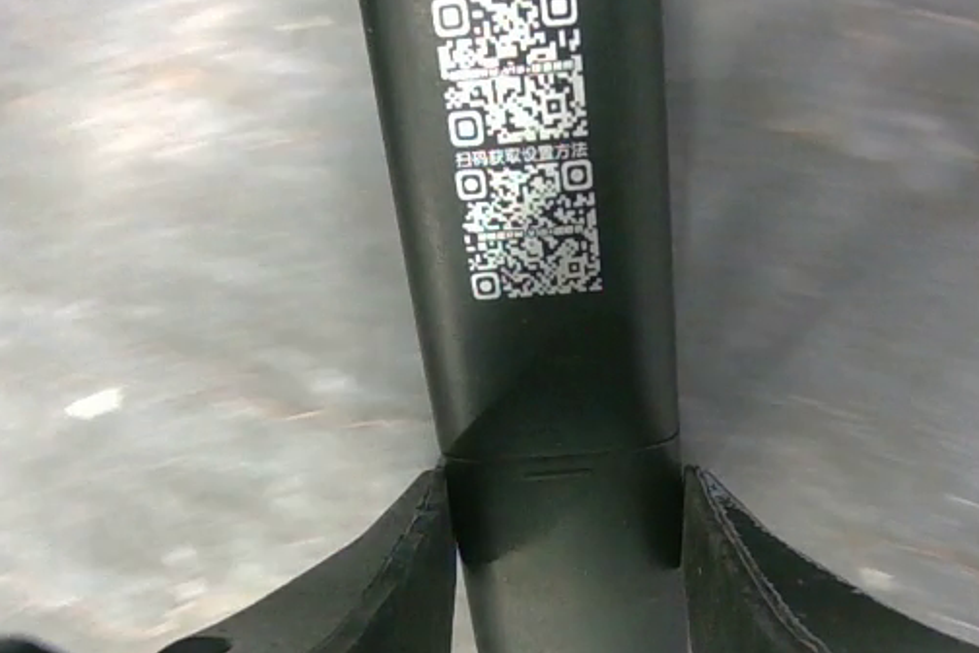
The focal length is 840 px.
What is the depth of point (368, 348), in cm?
14.3
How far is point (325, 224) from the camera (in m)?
0.134
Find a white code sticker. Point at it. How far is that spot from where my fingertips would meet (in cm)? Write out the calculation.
Where the fingertips would meet: pixel (572, 488), depth ≈ 14.9 cm
White code sticker: pixel (507, 34), depth ≈ 11.0 cm
Forward = object depth − fingertip depth = 11.0 − 14.9 = -3.9 cm
Right of the fingertips ≈ -0.8 cm
Down from the fingertips ≈ -6.4 cm
Total distance = √(forward² + right² + down²) = √((-3.9)² + (-0.8)² + (-6.4)²) = 7.5 cm
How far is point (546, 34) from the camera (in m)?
0.110
